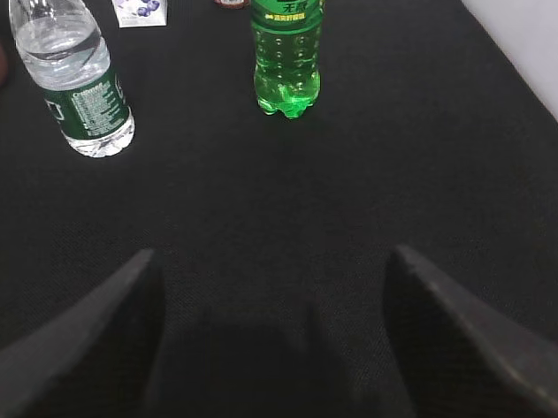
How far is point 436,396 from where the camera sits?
9.0 cm

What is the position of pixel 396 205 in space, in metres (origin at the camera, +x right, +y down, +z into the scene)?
(0.079, -0.002, 0.292)

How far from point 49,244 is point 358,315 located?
20.0 cm

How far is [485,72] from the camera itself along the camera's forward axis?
1.189 ft

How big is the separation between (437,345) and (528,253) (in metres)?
0.219

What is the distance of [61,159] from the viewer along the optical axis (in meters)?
0.324

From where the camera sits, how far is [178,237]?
0.933 feet

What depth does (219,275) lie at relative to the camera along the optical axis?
0.269m

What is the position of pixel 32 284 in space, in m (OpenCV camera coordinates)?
(-0.150, 0.046, 0.269)

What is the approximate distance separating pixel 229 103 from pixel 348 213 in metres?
0.140

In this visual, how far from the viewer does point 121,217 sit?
0.966 feet

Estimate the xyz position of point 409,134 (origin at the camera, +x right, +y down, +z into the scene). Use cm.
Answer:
(9.9, -5.6, 32.7)

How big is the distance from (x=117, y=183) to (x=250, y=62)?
0.526 ft

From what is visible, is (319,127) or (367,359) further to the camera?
(319,127)

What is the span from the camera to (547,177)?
0.990 feet

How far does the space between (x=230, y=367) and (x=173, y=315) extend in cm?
4.5

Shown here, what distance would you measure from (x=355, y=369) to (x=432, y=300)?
6.34 inches

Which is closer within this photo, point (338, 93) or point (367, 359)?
point (367, 359)

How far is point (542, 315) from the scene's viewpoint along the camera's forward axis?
0.249 meters

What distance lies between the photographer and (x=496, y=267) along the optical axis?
26.6 centimetres
